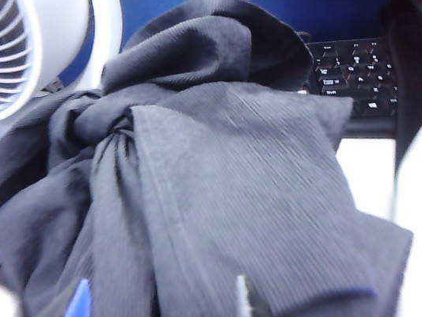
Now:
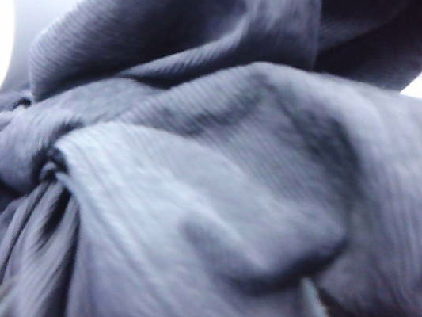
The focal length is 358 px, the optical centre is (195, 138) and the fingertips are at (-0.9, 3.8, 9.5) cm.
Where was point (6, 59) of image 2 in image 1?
[36, 78]
